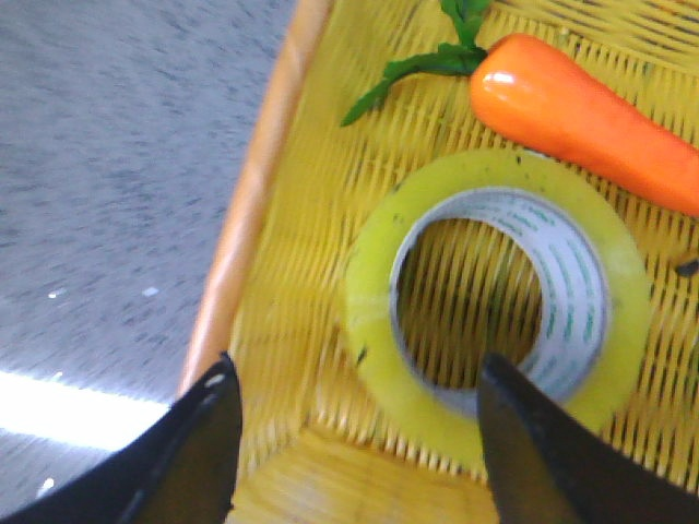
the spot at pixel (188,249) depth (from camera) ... 248 mm
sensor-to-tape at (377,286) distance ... 185 mm
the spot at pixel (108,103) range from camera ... 255 mm
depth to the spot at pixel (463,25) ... 242 mm
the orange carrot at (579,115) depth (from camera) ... 231 mm
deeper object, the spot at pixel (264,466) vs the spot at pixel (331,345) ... The spot at pixel (331,345)
